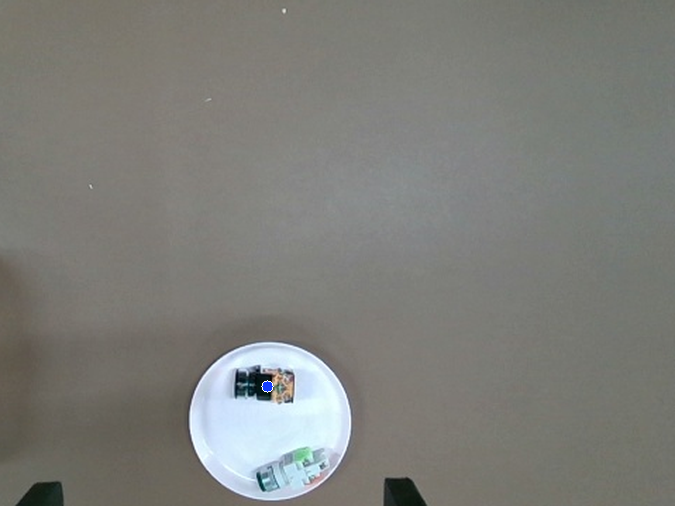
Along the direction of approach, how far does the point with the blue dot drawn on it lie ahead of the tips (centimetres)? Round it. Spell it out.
Forty-three centimetres
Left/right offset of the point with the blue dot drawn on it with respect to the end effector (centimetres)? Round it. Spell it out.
Two centimetres to the right
